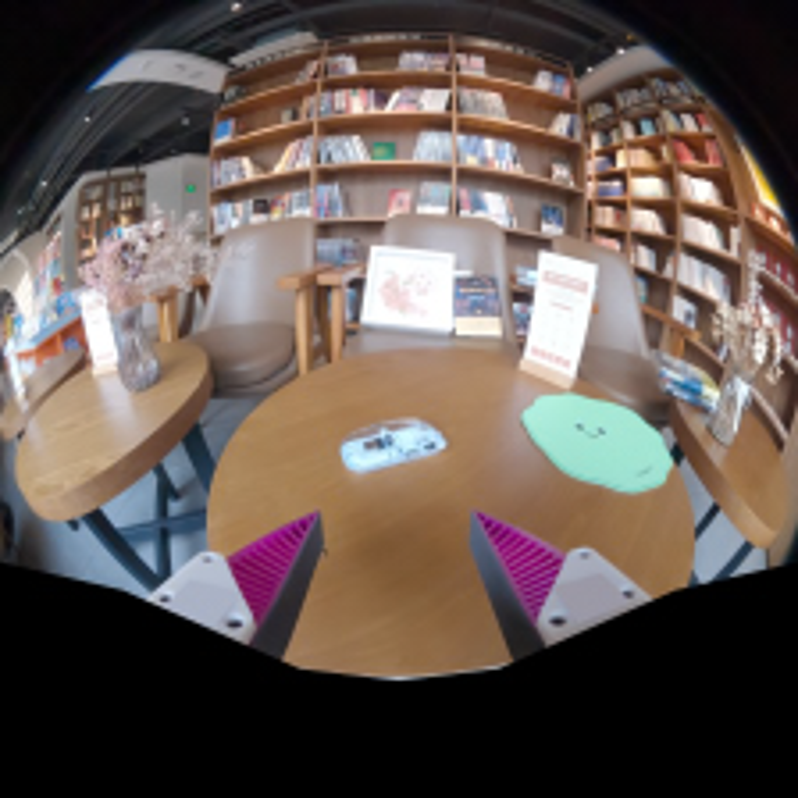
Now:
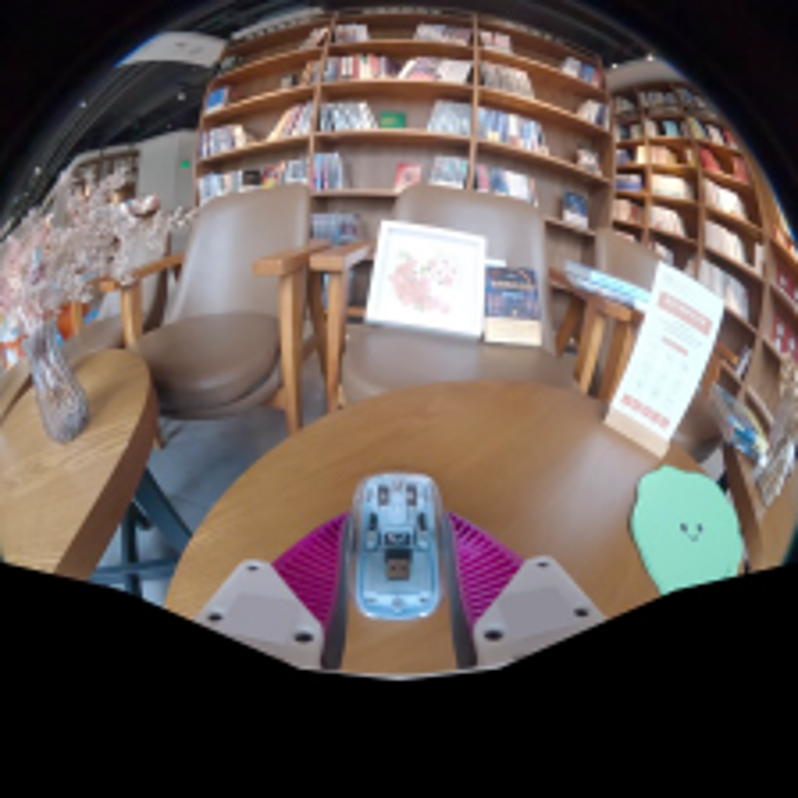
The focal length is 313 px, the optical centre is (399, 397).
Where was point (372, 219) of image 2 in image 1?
[368, 242]
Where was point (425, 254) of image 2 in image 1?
[406, 271]
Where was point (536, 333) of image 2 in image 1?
[497, 326]
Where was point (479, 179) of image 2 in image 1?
[461, 201]
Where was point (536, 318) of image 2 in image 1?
[496, 315]
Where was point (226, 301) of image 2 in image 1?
[249, 313]
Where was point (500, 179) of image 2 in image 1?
[480, 200]
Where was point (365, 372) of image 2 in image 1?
[359, 356]
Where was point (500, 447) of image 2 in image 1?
[433, 376]
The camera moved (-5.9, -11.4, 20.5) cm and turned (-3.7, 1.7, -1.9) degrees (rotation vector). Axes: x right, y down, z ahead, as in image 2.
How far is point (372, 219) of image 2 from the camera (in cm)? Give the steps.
In image 1: (368, 242)
Lens distortion: too large to triangulate
Estimated depth ≈ 173.1 cm
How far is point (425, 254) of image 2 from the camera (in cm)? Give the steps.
In image 1: (406, 271)
Lens distortion: too large to triangulate
Estimated depth ≈ 76.2 cm
